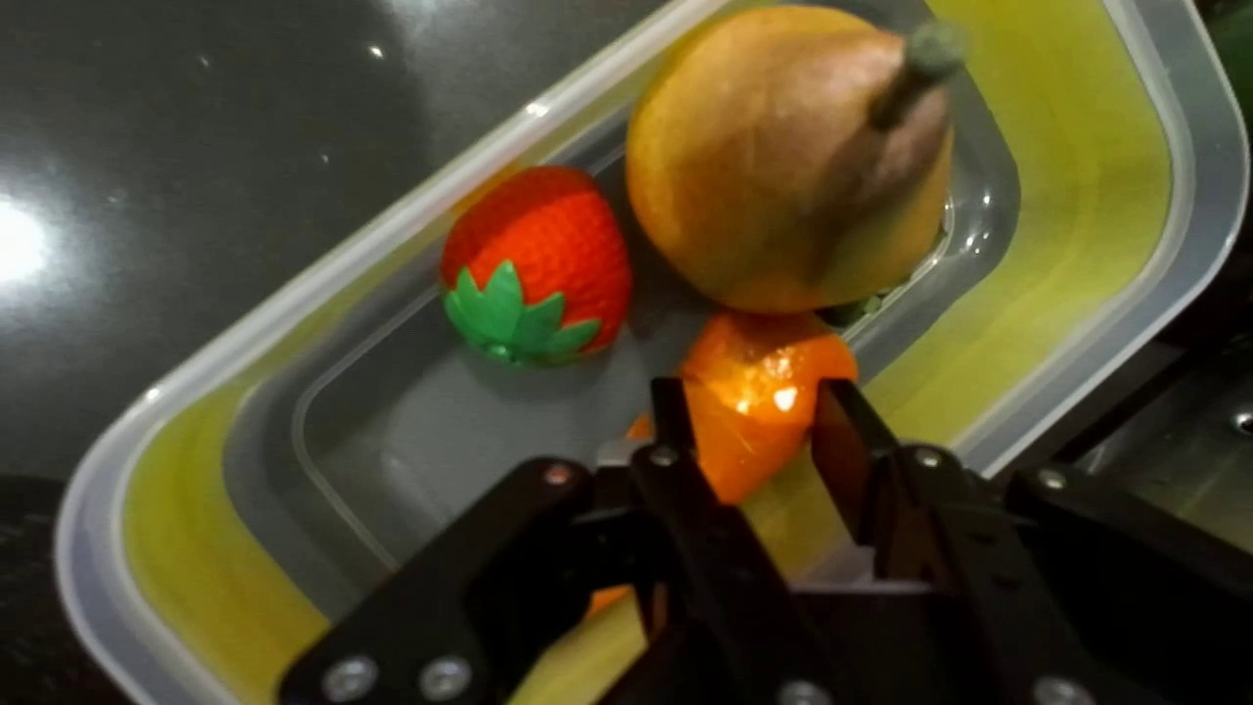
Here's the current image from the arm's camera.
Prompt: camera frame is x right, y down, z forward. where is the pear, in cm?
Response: (2.7, -3.2, 13.1)

